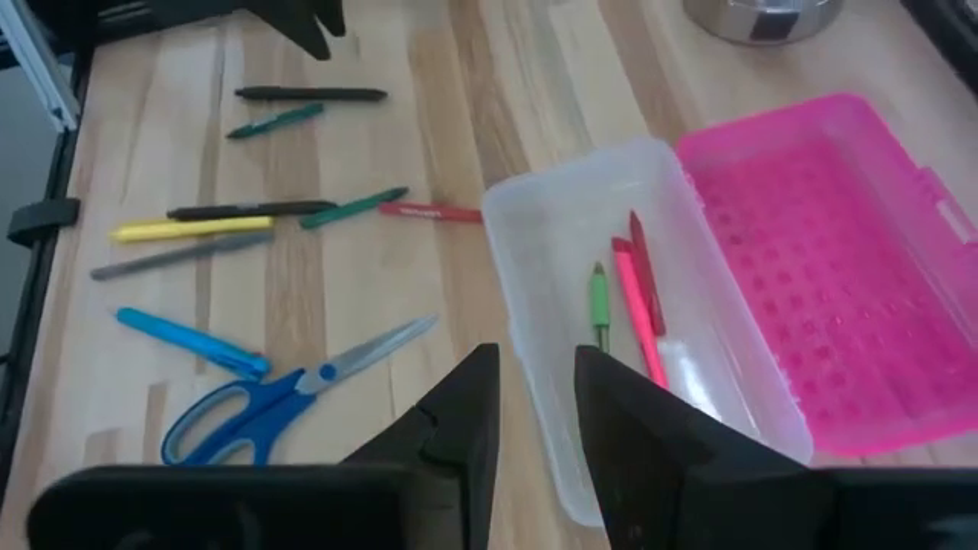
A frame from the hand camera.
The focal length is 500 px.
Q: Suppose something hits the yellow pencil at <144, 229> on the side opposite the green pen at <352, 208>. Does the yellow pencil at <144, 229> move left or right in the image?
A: right
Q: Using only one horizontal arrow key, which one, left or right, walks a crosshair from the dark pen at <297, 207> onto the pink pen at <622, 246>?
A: right
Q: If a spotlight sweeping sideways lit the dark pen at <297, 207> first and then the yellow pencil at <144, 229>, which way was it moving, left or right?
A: left
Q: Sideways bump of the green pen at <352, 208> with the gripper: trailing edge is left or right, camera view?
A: right
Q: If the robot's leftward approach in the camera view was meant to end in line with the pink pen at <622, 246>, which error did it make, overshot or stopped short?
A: overshot
